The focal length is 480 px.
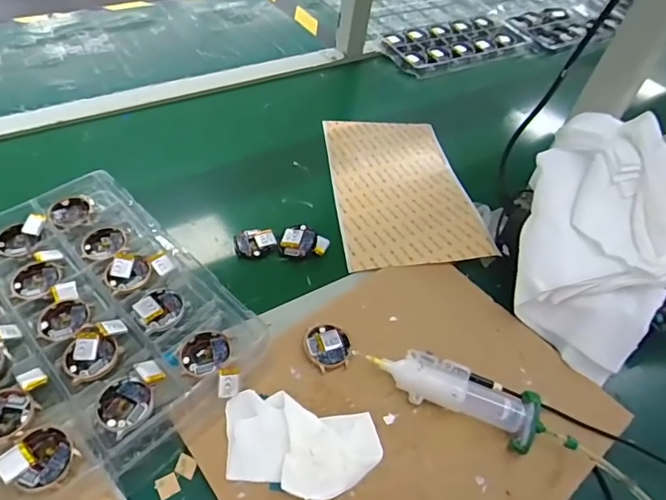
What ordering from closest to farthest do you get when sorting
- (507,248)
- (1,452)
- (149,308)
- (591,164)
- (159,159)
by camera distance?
(1,452)
(149,308)
(591,164)
(507,248)
(159,159)

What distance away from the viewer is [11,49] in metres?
0.739

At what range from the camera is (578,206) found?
482 millimetres

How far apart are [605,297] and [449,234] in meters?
0.169

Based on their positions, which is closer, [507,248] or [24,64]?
[507,248]

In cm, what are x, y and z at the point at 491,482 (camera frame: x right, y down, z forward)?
(12.5, 18.5, 39.6)

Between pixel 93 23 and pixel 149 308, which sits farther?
pixel 93 23

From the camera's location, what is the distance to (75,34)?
791 millimetres

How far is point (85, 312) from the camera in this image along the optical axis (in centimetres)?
42.9

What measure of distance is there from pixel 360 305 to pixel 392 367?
0.267ft

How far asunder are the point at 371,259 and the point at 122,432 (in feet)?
0.977

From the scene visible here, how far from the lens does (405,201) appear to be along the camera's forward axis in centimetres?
62.0

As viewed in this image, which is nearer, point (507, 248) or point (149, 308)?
point (149, 308)

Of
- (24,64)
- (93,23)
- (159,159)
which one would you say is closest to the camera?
(159,159)

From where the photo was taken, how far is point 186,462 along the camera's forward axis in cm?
37.4

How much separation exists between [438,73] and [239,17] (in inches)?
15.57

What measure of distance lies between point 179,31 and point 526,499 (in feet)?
2.831

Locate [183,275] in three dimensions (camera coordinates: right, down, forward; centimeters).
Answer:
(-14.6, 2.5, 45.9)

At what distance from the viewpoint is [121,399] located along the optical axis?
1.233 feet

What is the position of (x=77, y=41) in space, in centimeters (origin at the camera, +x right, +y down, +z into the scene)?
(-43.1, -35.1, 77.8)

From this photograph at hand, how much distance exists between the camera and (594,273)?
0.458 m

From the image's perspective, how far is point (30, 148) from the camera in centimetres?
59.8

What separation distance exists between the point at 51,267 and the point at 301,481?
0.313 metres
